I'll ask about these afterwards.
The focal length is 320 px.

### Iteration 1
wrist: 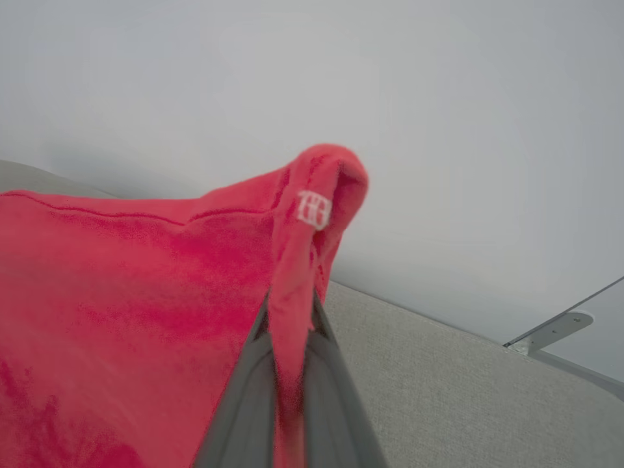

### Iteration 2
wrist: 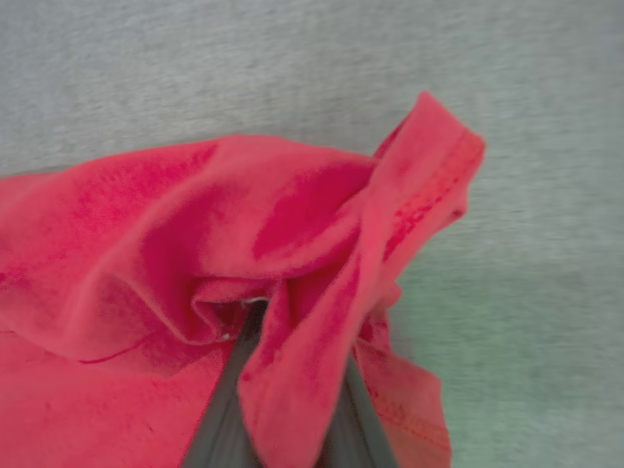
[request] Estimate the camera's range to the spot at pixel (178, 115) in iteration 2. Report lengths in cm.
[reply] 14.2cm
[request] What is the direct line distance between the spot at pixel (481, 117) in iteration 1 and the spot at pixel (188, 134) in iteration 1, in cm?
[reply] 37.9cm
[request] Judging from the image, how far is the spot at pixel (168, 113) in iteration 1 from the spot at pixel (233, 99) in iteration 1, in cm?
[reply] 12.1cm
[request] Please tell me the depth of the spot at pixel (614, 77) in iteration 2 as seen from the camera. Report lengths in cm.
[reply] 13.0cm
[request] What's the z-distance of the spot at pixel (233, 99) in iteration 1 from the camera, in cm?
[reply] 39.7cm
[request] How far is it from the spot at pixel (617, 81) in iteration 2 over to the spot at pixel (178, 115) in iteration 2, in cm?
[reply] 18.0cm
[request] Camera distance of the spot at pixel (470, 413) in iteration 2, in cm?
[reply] 12.5cm
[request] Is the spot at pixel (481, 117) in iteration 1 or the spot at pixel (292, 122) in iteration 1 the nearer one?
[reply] the spot at pixel (481, 117) in iteration 1
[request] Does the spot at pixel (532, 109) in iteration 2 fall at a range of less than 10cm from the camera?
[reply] no
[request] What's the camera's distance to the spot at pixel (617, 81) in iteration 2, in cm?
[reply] 12.9cm
